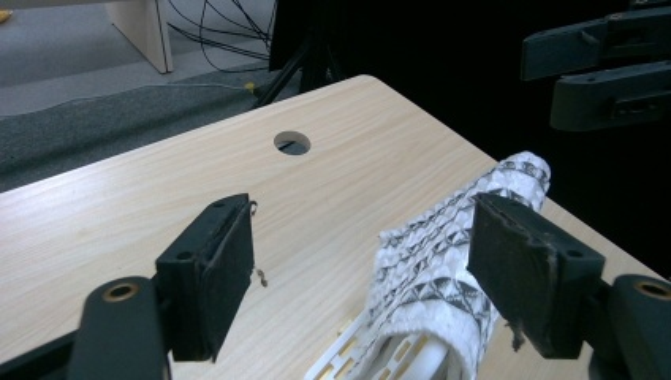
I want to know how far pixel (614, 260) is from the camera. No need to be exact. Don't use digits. four hundred thirty-six millimetres
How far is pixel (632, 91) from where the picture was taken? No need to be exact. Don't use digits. one hundred thirty-eight millimetres
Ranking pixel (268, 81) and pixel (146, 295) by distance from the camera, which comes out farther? pixel (268, 81)
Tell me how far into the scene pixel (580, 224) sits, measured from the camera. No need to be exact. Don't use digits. four hundred sixty-eight millimetres
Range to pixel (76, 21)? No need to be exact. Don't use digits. one thousand six hundred fifty-two millimetres
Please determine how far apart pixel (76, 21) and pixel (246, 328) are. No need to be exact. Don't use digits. two thousand thirty-two millimetres
